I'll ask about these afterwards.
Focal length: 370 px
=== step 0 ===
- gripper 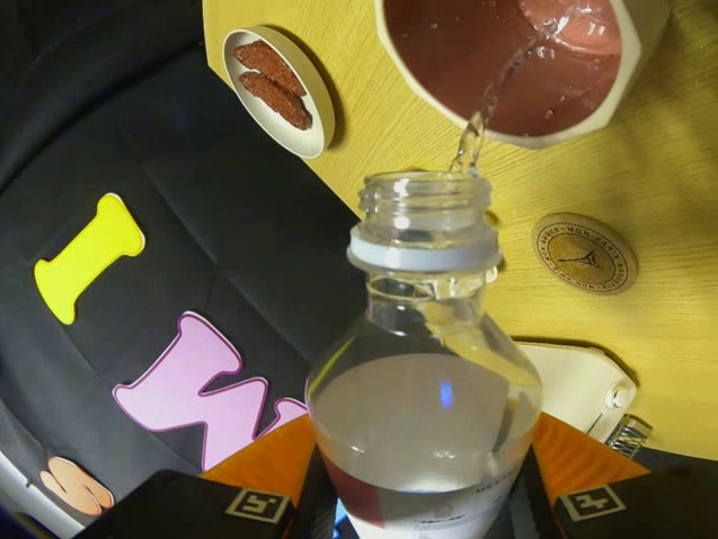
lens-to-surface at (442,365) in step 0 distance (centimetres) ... 8
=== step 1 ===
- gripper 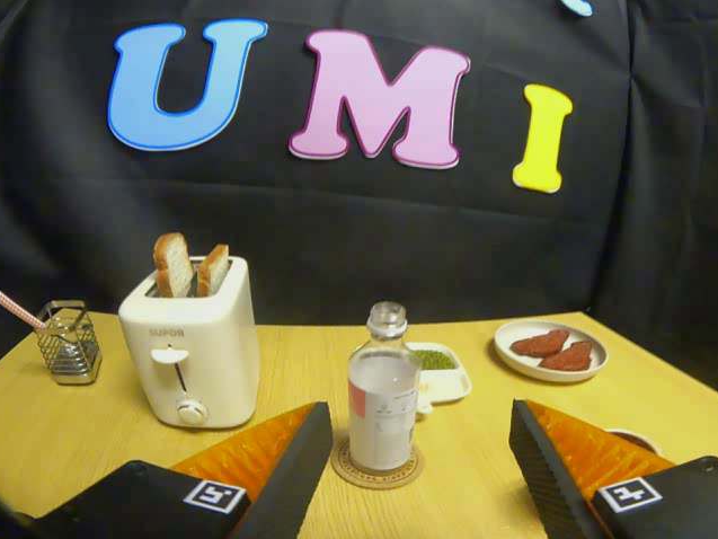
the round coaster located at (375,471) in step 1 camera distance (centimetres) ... 31
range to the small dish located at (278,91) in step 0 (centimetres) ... 39
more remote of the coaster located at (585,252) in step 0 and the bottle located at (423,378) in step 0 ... coaster
